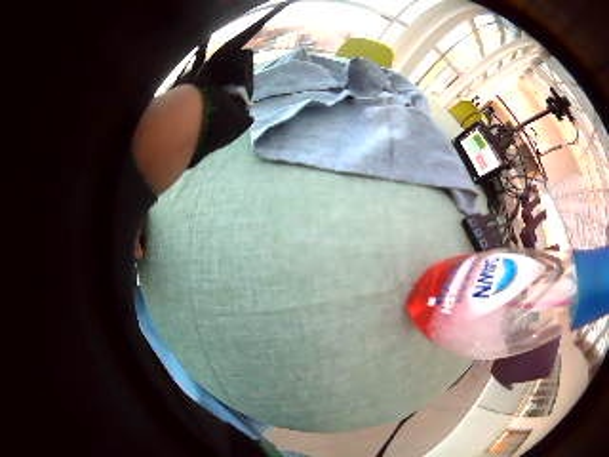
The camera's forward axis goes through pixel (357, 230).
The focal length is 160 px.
Prompt: How far does the surface at x=343, y=139 lie from the point of view of this shot? Tell me briefly.
Response: The scene depth at the surface at x=343, y=139 is 0.171 metres.

Prompt: Estimate the distance between the camera and the surface at x=402, y=174. Use a full sentence.
Response: From where the picture was taken, the surface at x=402, y=174 is about 0.186 metres away.

Prompt: Quick check: how far is the surface at x=490, y=225 from the surface at x=472, y=277? Use a full sentence.
Response: The surface at x=490, y=225 and the surface at x=472, y=277 are 0.171 metres apart.

Prompt: Tell me which of the surface at x=252, y=296 and the surface at x=490, y=225 sits nearer to the lens. Use a full sentence.
Response: Looking at the surface at x=252, y=296 and the surface at x=490, y=225, what sits nearer the lens is the surface at x=252, y=296.

Prompt: I'd like the distance from the camera to the surface at x=353, y=364. Use a full sentence.
Response: By my estimate, the surface at x=353, y=364 is 0.109 metres from the camera.

Prompt: Which of these two is further from the camera: the surface at x=472, y=277, the surface at x=381, y=141? Use a full sentence.
Response: Looking at the surface at x=472, y=277 and the surface at x=381, y=141, the one further back is the surface at x=381, y=141.

